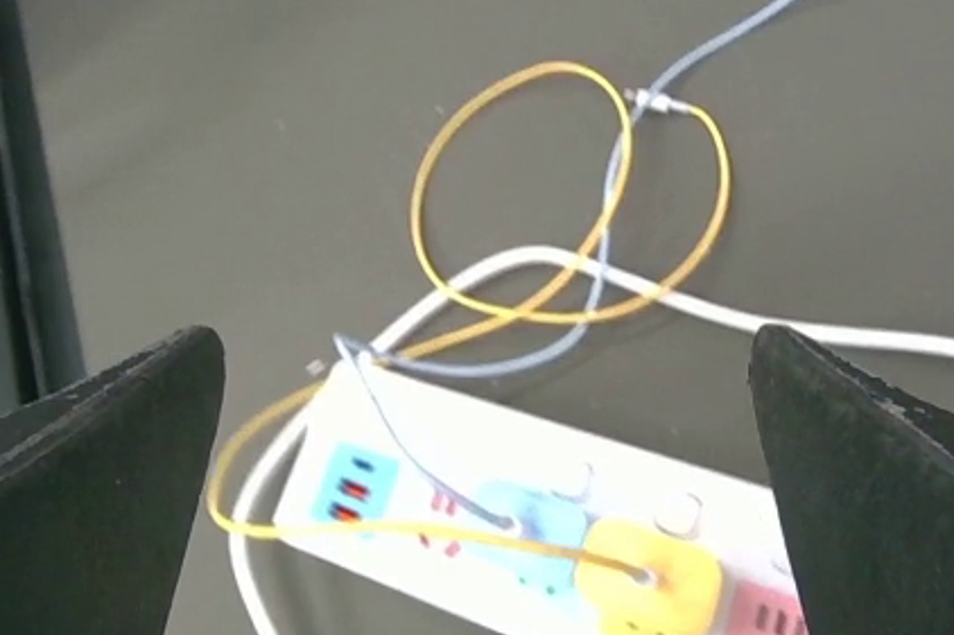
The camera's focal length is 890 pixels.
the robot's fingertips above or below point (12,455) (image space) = above
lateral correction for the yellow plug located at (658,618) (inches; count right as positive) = 2
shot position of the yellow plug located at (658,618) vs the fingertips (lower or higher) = lower
